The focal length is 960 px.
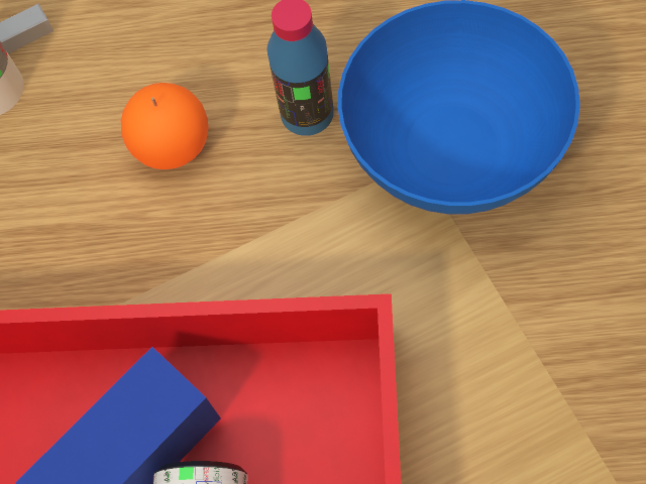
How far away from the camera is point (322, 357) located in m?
0.747

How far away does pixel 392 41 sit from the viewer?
31.40 inches

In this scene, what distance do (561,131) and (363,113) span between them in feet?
0.524

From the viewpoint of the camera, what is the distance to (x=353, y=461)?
714mm

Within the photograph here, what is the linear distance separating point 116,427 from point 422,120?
0.361 m

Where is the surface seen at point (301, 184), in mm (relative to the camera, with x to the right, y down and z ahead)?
(-18, -49, 813)

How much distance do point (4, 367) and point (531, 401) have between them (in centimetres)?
41.1

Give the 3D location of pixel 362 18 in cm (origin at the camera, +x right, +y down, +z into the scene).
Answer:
(3.6, -20.3, 87.6)

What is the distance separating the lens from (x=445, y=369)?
0.740 m

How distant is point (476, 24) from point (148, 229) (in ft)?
1.054

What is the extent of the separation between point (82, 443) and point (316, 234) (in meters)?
0.251

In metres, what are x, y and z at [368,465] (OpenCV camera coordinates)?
(0.034, 0.165, 0.712)

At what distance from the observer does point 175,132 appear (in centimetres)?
77.4

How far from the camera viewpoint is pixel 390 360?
2.192ft

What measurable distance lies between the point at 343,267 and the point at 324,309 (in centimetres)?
9.8

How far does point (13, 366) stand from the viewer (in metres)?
0.761

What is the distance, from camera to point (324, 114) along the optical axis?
81.2cm

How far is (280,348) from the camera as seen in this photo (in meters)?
0.752
